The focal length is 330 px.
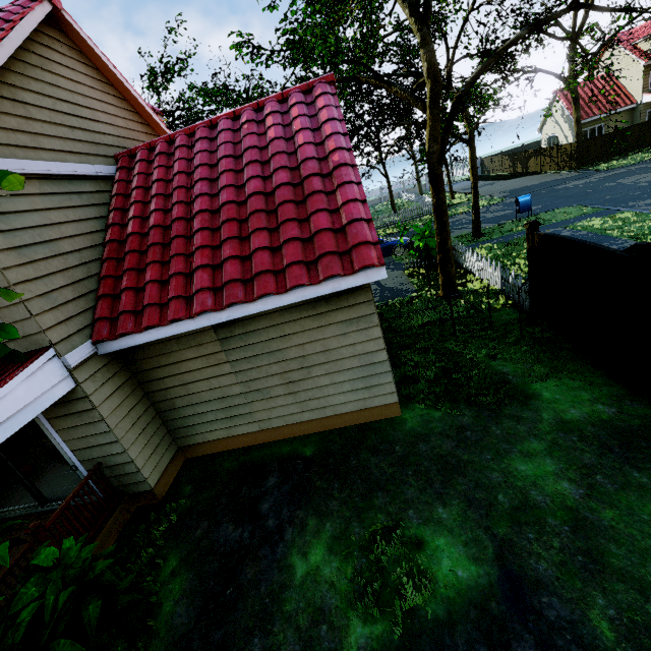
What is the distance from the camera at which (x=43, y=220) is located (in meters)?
5.46

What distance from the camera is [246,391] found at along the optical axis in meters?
6.61

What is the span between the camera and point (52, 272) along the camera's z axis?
541 centimetres

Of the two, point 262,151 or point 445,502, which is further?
point 262,151

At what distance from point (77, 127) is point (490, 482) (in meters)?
10.1

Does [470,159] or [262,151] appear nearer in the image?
[262,151]

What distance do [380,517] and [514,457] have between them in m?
2.25

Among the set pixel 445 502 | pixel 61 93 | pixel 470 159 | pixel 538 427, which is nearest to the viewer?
pixel 445 502

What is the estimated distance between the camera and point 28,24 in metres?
5.82

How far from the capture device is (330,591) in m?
4.17

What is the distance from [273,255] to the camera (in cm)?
550

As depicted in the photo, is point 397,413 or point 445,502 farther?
point 397,413

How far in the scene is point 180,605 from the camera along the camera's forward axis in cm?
455

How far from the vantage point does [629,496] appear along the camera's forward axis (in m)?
4.06

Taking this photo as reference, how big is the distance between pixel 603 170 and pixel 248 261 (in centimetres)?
3106

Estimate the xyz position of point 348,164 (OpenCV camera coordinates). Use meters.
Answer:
(0.41, -2.87, 5.79)

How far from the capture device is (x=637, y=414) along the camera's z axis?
5.05 meters

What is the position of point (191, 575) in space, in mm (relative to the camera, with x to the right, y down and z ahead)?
(-2016, 3764, 4906)

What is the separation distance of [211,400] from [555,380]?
22.5 feet

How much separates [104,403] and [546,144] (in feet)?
155

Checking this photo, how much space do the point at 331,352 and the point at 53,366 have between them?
14.7 ft

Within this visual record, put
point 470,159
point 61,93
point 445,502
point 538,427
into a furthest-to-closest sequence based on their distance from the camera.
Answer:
point 470,159
point 61,93
point 538,427
point 445,502

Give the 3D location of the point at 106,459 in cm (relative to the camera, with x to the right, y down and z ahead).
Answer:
(-407, 249, 605)
